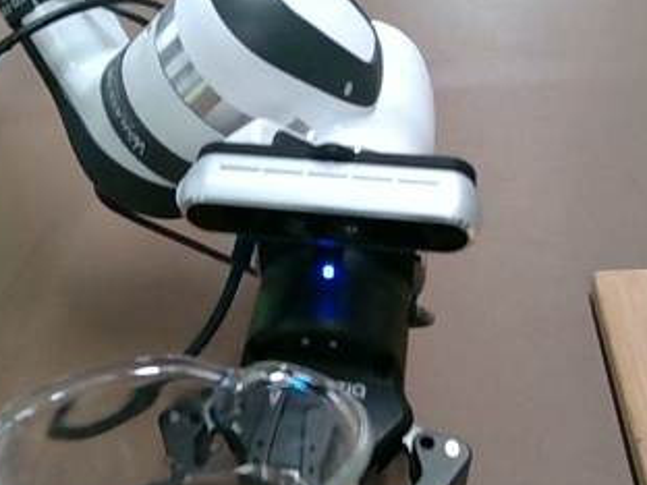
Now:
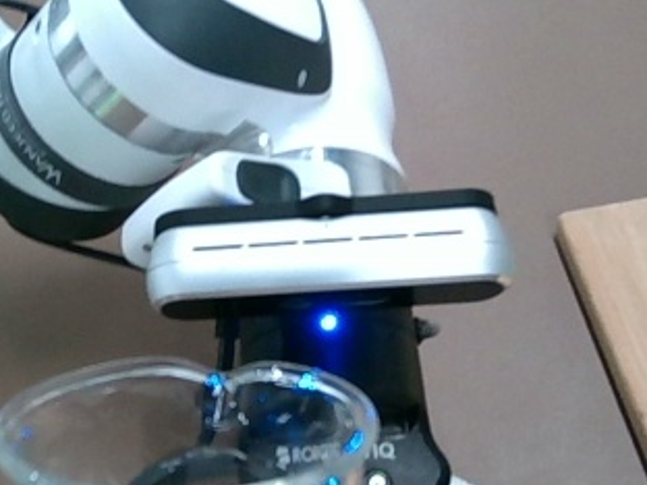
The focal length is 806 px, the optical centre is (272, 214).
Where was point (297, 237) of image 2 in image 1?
[303, 169]
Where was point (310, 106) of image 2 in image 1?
[353, 115]
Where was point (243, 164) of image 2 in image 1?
[280, 133]
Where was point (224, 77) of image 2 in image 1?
[284, 72]
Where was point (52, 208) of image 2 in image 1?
[135, 178]
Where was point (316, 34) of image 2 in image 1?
[367, 56]
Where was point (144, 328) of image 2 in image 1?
[202, 323]
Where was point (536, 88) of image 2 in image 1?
[597, 175]
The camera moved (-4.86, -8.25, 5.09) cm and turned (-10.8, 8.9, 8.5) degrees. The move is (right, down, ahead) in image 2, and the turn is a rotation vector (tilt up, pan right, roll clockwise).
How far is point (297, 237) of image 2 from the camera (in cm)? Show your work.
Match in image 1: (303, 169)
Lens distortion: small
Corrected for the turn = (303, 169) rotated by (10.8, -8.9, -8.5) degrees = (158, 18)
Parallax in y = 18 − 237 = -219 px
Pixels from centre = 18 − 214 = -196 px
Depth = (focal length × move down − pixels from centre × move ahead) ÷ parallax = (806 × (-8.25) − (-196) × 5.09) ÷ (-219) = (-6649.5 − (-997.64)) ÷ (-219) = -5651.86 ÷ (-219) = 25.8 cm
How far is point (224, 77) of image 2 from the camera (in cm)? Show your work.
Match in image 1: (284, 72)
Lens distortion: small
Corrected for the turn = (284, 72) rotated by (10.8, -8.9, -8.5) degrees = (121, -85)
Parallax in y = -85 − 77 = -162 px
Pixels from centre = -85 − 214 = -299 px
Depth = (focal length × move down − pixels from centre × move ahead) ÷ parallax = (806 × (-8.25) − (-299) × 5.09) ÷ (-162) = (-6649.5 − (-1521.91)) ÷ (-162) = -5127.59 ÷ (-162) = 31.7 cm
